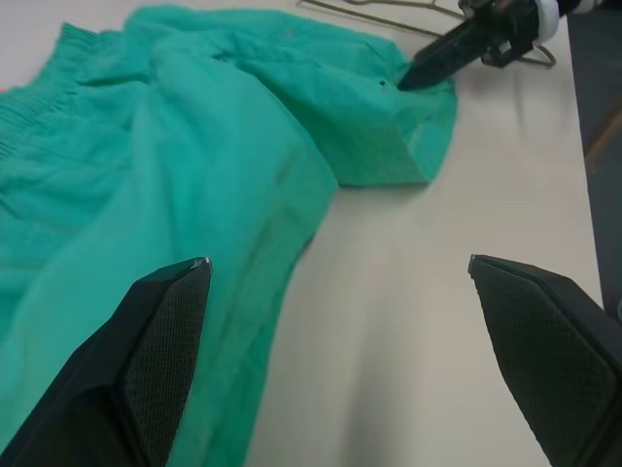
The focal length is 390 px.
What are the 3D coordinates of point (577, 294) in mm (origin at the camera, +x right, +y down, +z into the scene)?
(51, 11, 72)

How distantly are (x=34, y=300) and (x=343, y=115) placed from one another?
0.169 metres

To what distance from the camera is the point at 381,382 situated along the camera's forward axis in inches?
7.37

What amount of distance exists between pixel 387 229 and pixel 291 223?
0.074 metres

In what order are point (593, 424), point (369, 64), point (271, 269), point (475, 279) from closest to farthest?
point (593, 424), point (475, 279), point (271, 269), point (369, 64)

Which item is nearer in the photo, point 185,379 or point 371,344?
point 185,379

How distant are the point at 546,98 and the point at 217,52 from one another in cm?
29.0

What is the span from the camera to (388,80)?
0.934 feet

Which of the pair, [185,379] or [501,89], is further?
[501,89]

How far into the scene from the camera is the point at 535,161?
0.293 meters

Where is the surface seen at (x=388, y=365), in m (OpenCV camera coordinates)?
(0.039, 0.066, 0.192)

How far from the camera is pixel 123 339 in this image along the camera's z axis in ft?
0.208

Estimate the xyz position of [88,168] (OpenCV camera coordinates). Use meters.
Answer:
(-0.131, -0.039, 0.223)

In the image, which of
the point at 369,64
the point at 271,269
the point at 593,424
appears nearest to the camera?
the point at 593,424

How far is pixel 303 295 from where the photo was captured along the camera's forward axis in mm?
211

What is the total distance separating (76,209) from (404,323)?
19.2cm

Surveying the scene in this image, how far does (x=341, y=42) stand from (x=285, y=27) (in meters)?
0.039

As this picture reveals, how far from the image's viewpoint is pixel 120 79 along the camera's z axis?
27.1 cm

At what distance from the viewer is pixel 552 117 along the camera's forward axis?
1.066 ft

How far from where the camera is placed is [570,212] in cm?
26.4

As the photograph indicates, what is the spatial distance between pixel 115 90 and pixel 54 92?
0.041 metres

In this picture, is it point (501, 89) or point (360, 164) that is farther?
point (501, 89)

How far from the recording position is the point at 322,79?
215 mm
